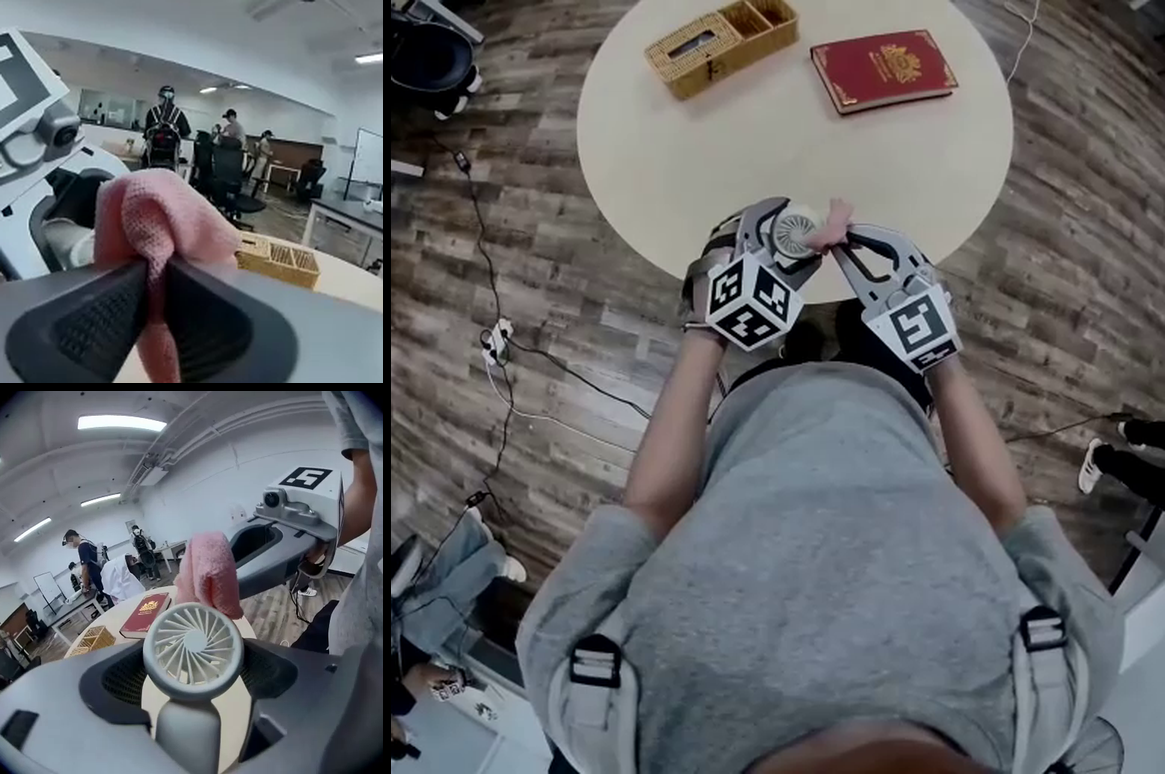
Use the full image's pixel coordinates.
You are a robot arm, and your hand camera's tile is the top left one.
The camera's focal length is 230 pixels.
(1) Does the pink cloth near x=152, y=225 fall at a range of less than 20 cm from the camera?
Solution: yes
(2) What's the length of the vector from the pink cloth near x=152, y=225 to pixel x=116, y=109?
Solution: 5222 mm
